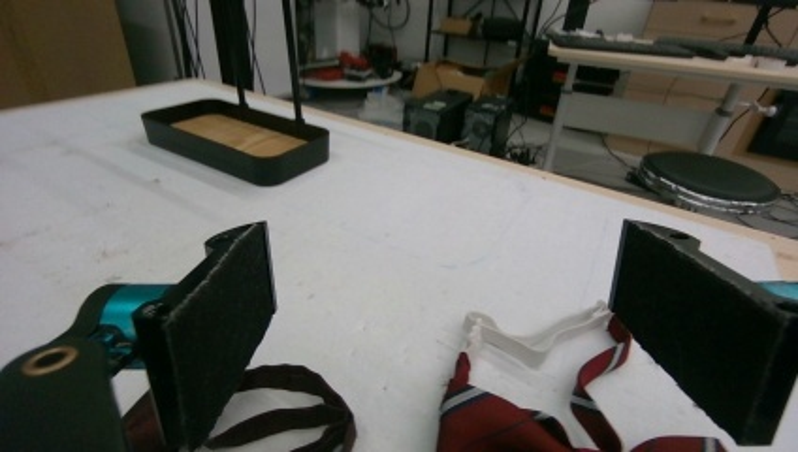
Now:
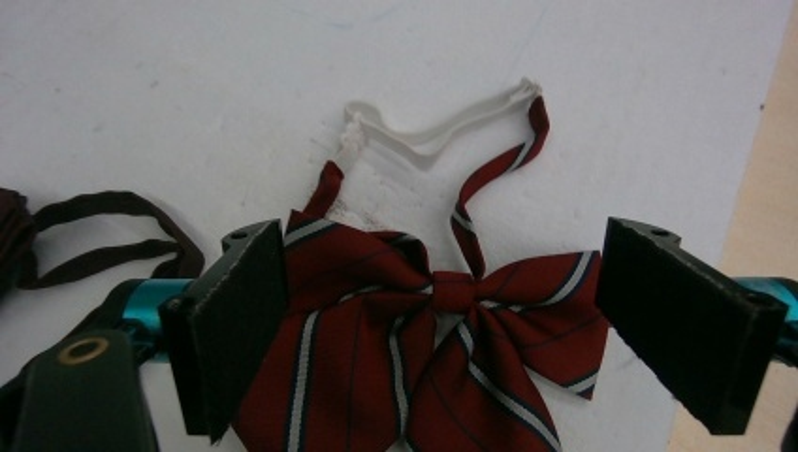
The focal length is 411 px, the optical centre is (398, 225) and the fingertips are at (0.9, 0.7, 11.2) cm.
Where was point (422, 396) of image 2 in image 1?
out of view
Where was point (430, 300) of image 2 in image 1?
out of view
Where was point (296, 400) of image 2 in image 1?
out of view
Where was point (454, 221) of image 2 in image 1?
[575, 406]
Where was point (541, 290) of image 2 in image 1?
out of view
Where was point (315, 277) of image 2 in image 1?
[468, 446]
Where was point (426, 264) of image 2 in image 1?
[567, 438]
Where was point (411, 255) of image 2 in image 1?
[549, 431]
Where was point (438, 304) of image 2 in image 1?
out of view
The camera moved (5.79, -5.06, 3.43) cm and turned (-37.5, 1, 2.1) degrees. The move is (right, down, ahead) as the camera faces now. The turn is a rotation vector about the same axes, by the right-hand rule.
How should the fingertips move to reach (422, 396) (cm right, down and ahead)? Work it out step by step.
In image 1: out of view, so can't triangulate
Depth ~ 14.6 cm
Right of the camera = (x - centre x) * depth / focal length = (422 - 398) * 14.6 / 411 = 0.9 cm
Down from the camera = (y - centre y) * depth / focal length = (396 - 225) * 14.6 / 411 = 6.1 cm
From the fingertips = (right, down, depth) - fingertips = (0.9, 6.1, 14.6) - (0.9, 0.7, 11.2) = (0.0, 5.4, 3.4) cm
Between the fingers? no
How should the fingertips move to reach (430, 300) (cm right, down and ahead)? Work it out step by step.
In image 1: out of view, so can't triangulate
Depth ~ 15.6 cm
Right of the camera = (x - centre x) * depth / focal length = (430 - 398) * 15.6 / 411 = 1.2 cm
Down from the camera = (y - centre y) * depth / focal length = (300 - 225) * 15.6 / 411 = 2.8 cm
From the fingertips = (right, down, depth) - fingertips = (1.2, 2.8, 15.6) - (0.9, 0.7, 11.2) = (0.3, 2.1, 4.4) cm
Between the fingers? no
